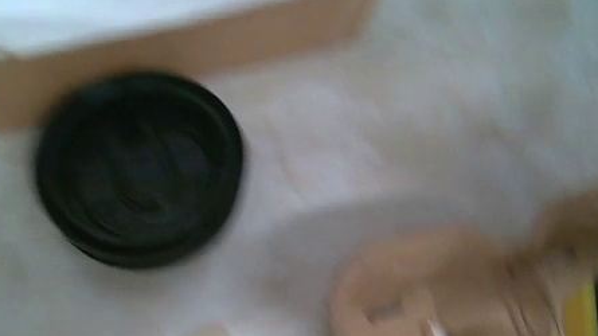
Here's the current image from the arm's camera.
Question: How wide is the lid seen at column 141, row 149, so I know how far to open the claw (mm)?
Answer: 85 mm

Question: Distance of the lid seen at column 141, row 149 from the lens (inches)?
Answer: 9.5 in

